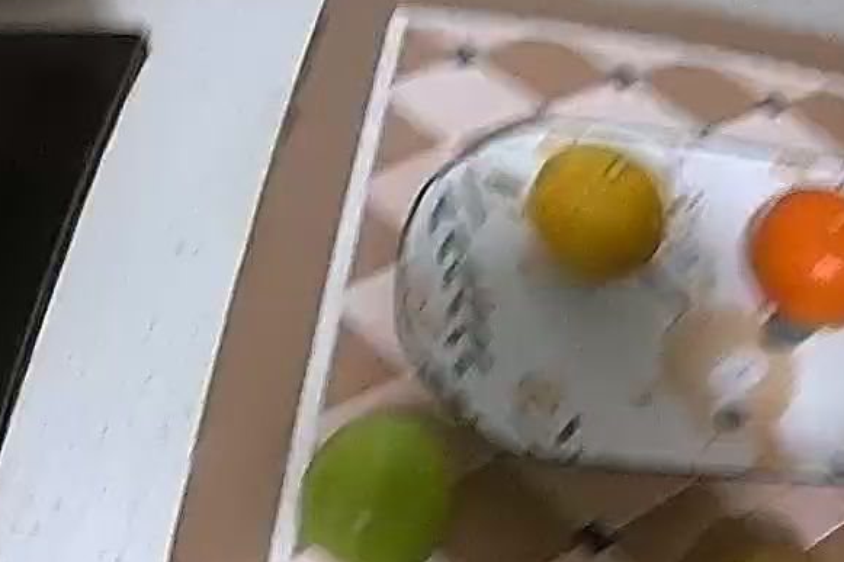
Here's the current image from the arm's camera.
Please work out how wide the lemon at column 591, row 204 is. 5.2cm.
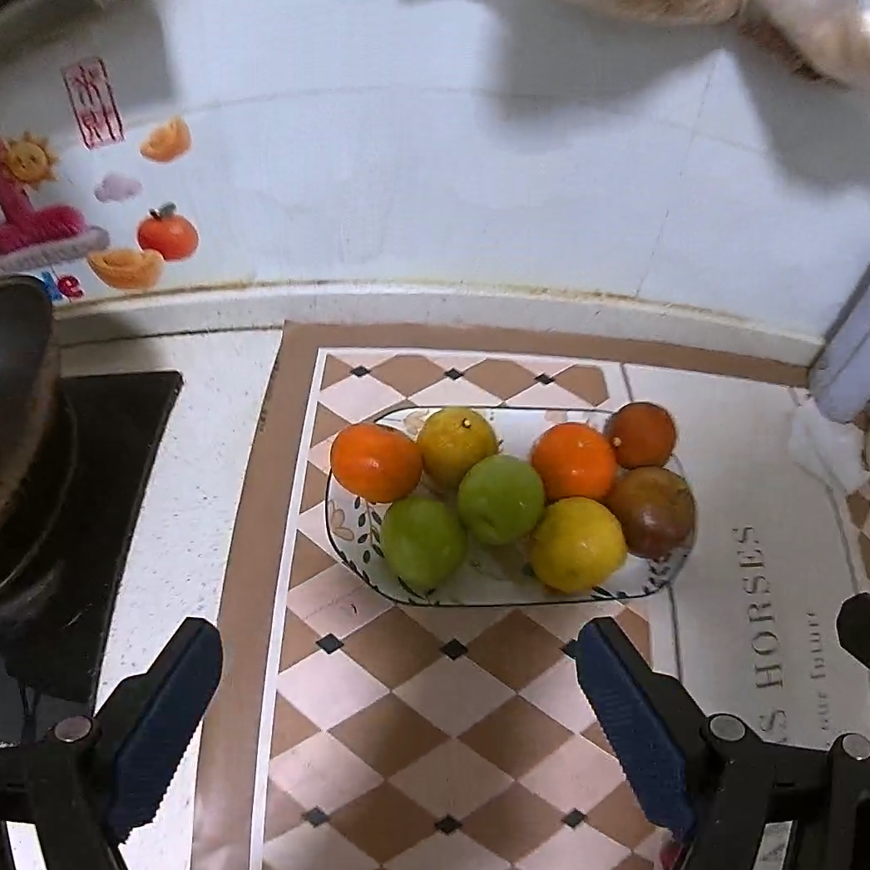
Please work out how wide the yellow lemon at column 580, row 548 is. 6.1cm.
